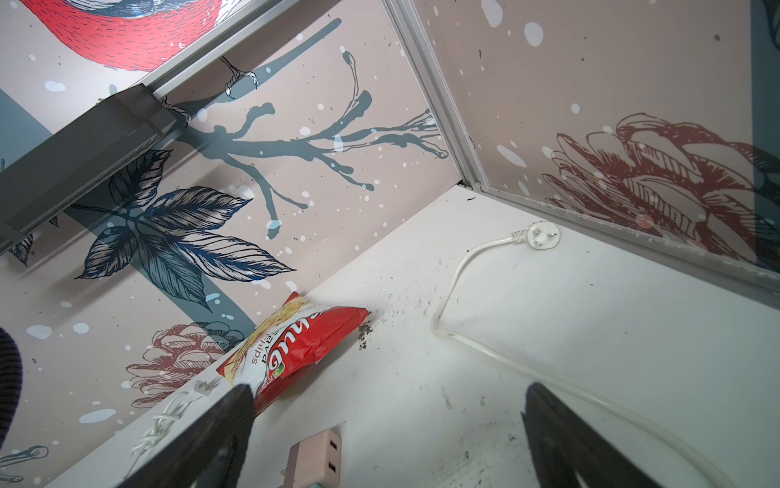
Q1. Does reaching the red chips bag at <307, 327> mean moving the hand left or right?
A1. Left

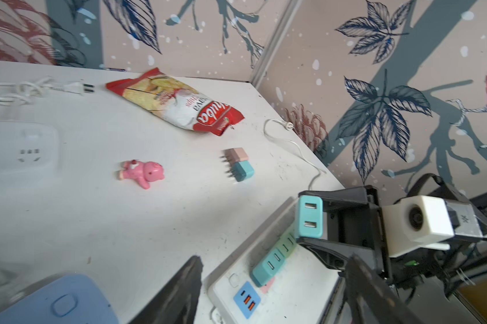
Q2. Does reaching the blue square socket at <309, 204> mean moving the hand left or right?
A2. Right

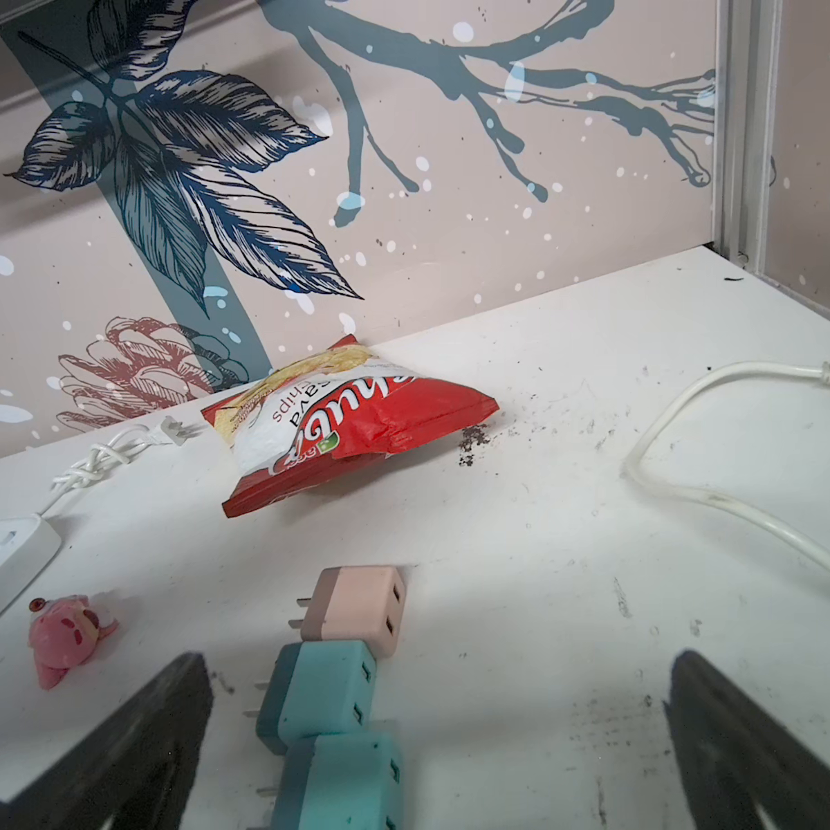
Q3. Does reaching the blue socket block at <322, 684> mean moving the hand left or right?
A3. Left

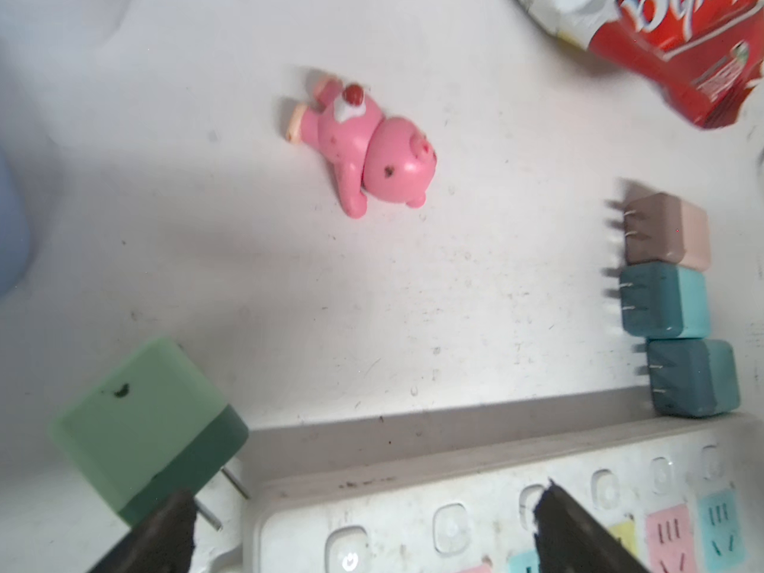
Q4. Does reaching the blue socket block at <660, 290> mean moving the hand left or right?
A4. Right

